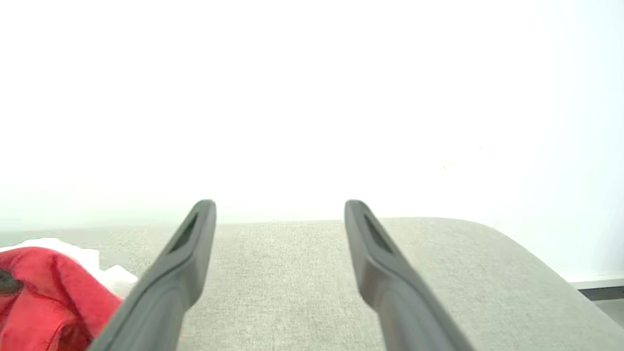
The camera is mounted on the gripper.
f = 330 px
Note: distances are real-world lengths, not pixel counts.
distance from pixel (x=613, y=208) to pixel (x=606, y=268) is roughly 16.6 cm
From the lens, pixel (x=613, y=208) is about 73.7 cm away.
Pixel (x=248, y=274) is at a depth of 34.7 cm.
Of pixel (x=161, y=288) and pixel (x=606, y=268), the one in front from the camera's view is pixel (x=161, y=288).
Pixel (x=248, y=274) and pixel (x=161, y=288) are 28.7 cm apart.
